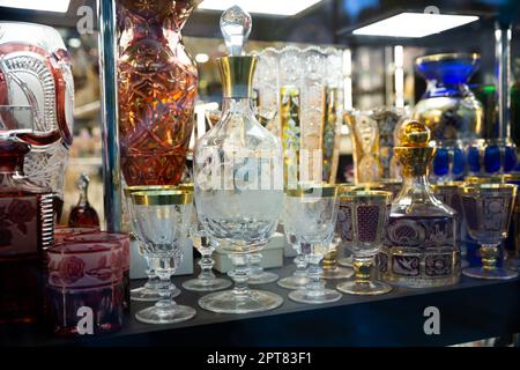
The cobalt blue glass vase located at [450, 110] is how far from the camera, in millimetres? That's 1467 millimetres.
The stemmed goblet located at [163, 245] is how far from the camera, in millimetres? That's 1029 millimetres.
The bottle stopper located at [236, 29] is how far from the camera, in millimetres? That's 1072 millimetres.
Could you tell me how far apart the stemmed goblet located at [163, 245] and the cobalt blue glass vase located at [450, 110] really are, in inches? Best guess: 25.0 inches.
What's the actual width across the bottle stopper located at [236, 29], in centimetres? The bottle stopper located at [236, 29]: about 3.4 centimetres.
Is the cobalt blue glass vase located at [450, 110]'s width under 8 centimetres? No
